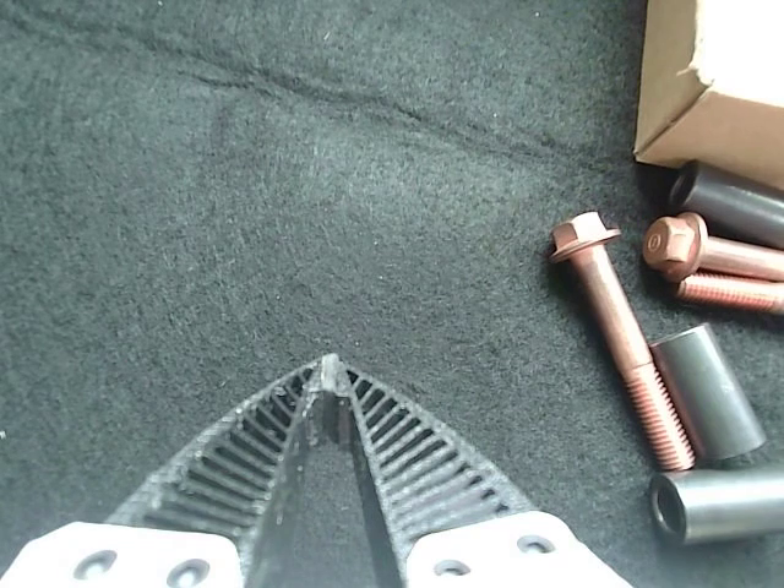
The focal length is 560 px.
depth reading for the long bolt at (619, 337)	158 mm
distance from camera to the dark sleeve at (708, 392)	150 mm
